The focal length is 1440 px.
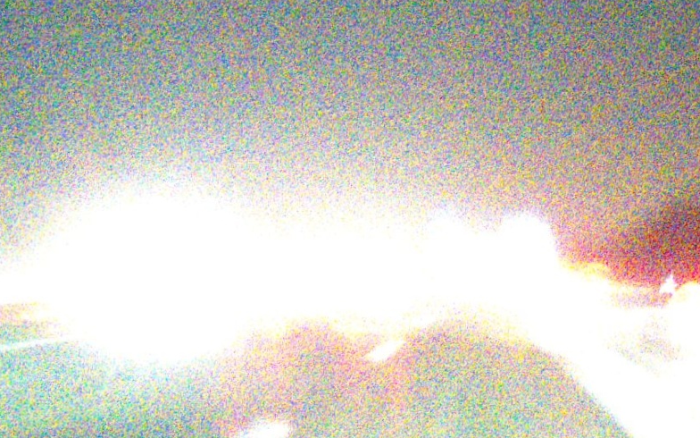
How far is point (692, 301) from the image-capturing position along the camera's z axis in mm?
23937

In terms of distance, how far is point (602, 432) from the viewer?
13247mm

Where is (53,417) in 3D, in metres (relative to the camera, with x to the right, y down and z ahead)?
(-2.96, 1.91, 14.90)

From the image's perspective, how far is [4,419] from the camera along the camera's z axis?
47.3 feet

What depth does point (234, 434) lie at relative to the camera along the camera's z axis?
43.2 ft

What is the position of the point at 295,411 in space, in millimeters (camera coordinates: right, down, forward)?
(-542, 1872, 14820)

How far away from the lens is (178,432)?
12.9m

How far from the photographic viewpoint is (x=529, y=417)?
14483mm

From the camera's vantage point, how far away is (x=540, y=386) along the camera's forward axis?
18.9m

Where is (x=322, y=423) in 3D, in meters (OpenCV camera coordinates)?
(-0.26, 1.86, 13.84)

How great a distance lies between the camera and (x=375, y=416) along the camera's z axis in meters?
14.8

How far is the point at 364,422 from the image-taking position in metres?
14.3
